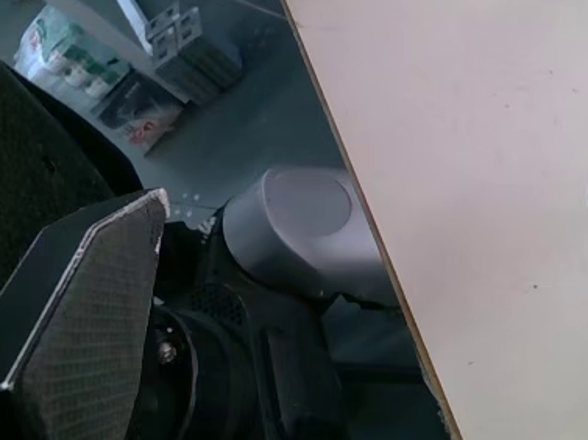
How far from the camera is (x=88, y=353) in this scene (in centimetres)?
7.5

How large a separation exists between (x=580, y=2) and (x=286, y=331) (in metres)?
0.227

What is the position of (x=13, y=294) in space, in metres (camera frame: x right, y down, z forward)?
(-0.031, 0.008, 0.072)

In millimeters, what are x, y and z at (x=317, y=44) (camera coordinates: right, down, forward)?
(11, -84, 293)

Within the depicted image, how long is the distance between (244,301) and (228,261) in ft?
0.147

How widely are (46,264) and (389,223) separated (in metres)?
0.164

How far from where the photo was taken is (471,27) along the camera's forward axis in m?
0.235

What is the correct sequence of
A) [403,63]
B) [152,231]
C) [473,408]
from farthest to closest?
[403,63] → [473,408] → [152,231]

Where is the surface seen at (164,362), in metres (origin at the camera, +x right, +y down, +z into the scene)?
(-0.054, 0.060, 0.271)

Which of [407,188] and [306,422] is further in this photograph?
[306,422]

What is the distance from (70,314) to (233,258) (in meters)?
0.317

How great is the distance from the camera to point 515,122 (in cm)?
20.8

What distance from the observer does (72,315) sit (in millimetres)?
71

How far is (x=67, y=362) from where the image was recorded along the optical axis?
0.230 feet

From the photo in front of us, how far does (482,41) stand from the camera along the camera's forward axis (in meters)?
0.229

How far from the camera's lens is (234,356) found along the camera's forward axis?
304 millimetres

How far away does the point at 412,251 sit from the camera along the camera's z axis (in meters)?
0.216

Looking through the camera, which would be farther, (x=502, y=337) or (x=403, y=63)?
(x=403, y=63)

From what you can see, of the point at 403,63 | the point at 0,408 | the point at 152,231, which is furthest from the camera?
the point at 403,63

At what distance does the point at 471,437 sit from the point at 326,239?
22.5cm

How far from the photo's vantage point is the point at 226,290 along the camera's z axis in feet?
1.156

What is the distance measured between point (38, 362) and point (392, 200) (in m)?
0.177

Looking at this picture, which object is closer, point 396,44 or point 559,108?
point 559,108
